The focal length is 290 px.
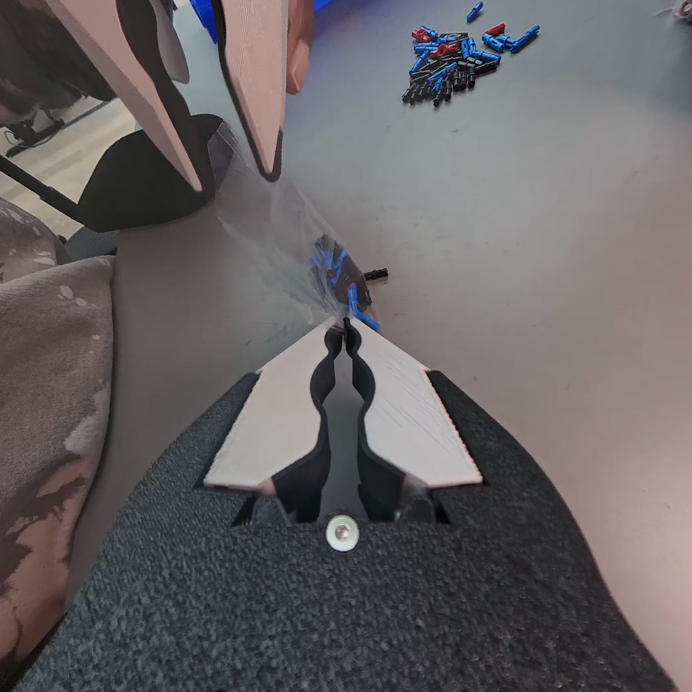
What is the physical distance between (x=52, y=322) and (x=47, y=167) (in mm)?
3154

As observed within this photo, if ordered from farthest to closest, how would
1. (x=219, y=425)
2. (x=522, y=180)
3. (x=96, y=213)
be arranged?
(x=96, y=213), (x=522, y=180), (x=219, y=425)

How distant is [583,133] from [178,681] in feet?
0.930

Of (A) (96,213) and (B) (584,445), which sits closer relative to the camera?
(B) (584,445)

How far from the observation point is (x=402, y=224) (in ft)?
0.649

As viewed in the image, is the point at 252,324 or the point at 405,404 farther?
the point at 252,324

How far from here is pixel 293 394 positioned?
87mm

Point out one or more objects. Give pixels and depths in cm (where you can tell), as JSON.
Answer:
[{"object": "black chair", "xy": [142, 180], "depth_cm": 28.1}, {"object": "grey table", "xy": [487, 224], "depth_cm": 17.9}, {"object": "clear plastic bag", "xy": [277, 232]}]

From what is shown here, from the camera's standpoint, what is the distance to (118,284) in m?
0.266

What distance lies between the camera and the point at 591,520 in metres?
0.116

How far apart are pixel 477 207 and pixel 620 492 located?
0.164 metres

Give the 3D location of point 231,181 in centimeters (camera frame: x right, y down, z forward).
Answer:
(-10.7, -15.3, 27.0)

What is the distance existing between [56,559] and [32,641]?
0.058 m

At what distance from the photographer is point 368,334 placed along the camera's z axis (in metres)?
0.116

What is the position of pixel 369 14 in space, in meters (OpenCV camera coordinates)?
(0.025, -0.351, 0.307)

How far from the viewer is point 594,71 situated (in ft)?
0.643

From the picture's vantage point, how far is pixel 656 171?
0.524ft

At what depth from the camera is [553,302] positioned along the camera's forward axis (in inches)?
5.95
